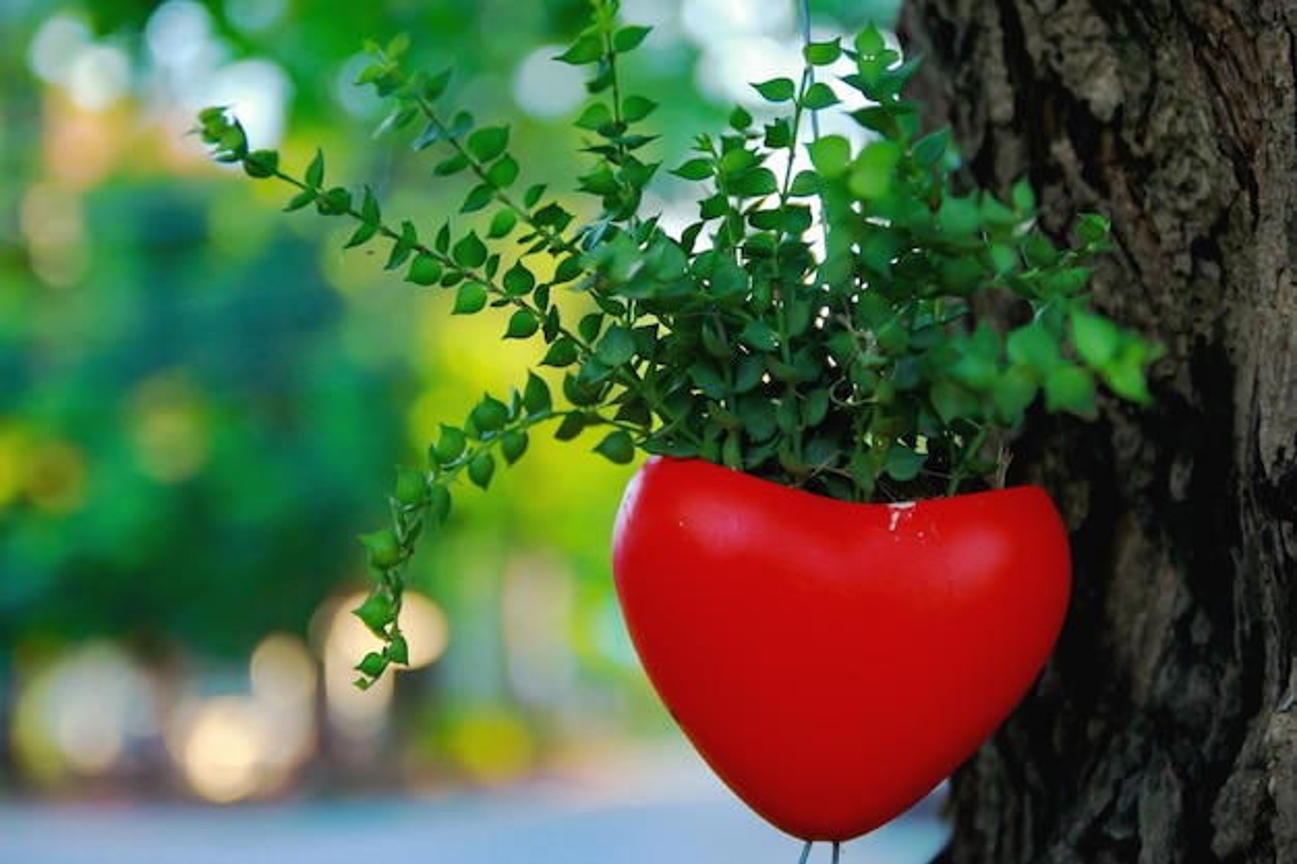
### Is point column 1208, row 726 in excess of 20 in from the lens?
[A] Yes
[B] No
A

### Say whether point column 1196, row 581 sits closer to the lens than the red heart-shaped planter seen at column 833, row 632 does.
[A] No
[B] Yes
A

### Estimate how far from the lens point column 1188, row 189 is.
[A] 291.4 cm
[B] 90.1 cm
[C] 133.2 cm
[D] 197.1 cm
B

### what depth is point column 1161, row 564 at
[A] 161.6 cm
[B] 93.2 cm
B

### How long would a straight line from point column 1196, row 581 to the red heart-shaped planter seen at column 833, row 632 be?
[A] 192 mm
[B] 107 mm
A

